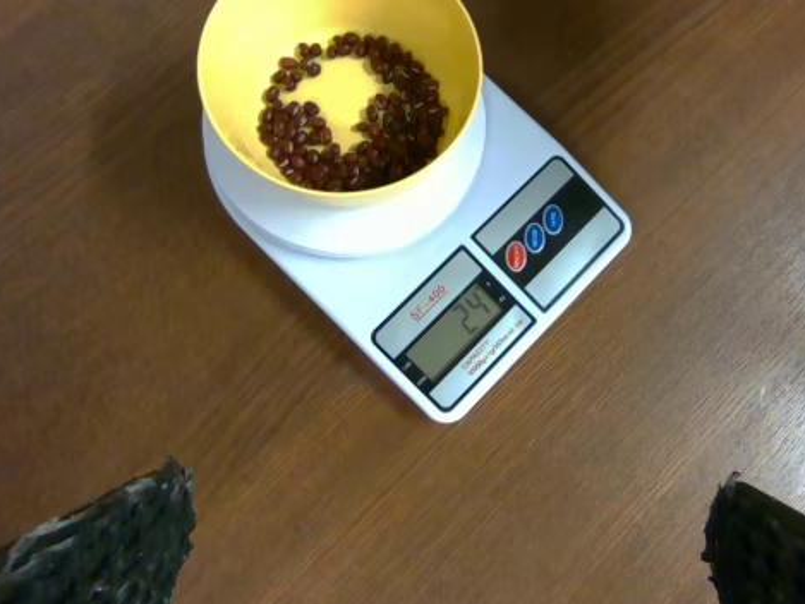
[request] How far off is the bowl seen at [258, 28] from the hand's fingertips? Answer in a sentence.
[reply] The separation between the fingertips and the bowl seen at [258, 28] measures 24.7 centimetres.
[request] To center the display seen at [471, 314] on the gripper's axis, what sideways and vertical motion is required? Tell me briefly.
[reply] You'd move 0.6 centimetres right and 5.6 centimetres down.
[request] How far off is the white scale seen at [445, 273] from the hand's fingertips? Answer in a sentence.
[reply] The separation between the fingertips and the white scale seen at [445, 273] measures 19.9 centimetres.
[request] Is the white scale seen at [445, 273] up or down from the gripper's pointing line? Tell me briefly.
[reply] It's down.
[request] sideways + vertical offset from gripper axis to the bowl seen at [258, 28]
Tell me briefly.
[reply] Go 9.3 centimetres left and 7.7 centimetres up.
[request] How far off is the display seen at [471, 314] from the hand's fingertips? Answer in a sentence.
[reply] The separation between the fingertips and the display seen at [471, 314] measures 19.5 centimetres.
